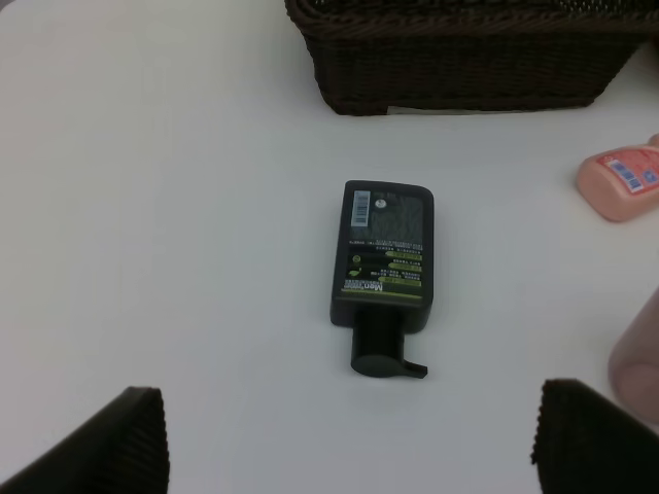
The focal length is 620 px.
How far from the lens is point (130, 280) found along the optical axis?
0.427 m

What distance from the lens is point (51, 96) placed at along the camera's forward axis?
526mm

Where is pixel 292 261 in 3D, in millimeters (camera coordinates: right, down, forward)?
(-30, 7, 441)

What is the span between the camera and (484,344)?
16.06 inches

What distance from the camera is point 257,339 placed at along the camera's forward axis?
0.405 metres

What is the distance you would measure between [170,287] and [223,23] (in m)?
0.292

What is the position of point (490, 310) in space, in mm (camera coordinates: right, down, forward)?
(105, 40, 423)

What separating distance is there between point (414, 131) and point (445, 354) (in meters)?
0.203

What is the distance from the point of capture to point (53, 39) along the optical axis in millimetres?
568

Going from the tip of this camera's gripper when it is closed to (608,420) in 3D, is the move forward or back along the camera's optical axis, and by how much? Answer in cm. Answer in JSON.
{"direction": "back", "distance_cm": 2.3}

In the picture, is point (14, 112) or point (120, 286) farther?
point (14, 112)

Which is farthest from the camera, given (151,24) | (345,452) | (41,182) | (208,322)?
(151,24)

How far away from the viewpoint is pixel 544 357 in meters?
0.404

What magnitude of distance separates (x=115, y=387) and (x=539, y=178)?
34.4 centimetres

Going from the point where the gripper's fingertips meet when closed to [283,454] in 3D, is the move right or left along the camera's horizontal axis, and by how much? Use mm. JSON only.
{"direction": "left", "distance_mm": 33}

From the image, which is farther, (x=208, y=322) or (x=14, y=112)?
(x=14, y=112)

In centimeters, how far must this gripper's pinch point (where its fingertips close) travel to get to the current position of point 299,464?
25.4

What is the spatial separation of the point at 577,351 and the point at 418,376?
0.357 ft

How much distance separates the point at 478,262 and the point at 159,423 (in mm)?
356

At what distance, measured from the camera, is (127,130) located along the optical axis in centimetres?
50.7

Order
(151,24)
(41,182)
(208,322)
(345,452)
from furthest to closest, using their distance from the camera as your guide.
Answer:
1. (151,24)
2. (41,182)
3. (208,322)
4. (345,452)

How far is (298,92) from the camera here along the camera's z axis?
0.541m

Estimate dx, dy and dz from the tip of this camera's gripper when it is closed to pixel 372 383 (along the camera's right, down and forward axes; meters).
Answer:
(0.020, 0.052, 0.266)

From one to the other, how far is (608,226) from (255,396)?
0.286 m

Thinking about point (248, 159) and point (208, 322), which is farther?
point (248, 159)

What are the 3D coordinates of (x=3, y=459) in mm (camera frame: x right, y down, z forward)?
(-187, 118, 356)

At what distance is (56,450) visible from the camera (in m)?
0.094
